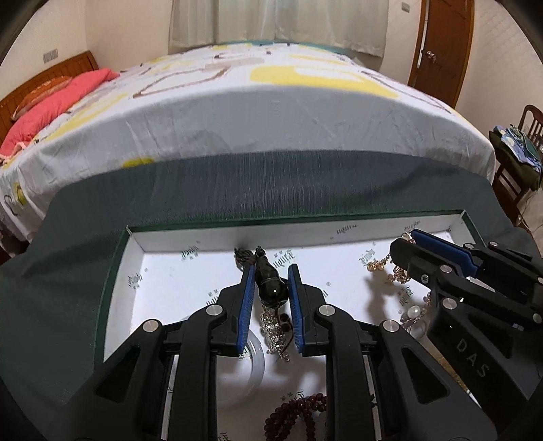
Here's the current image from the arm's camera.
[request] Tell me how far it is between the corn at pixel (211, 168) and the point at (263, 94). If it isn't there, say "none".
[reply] none
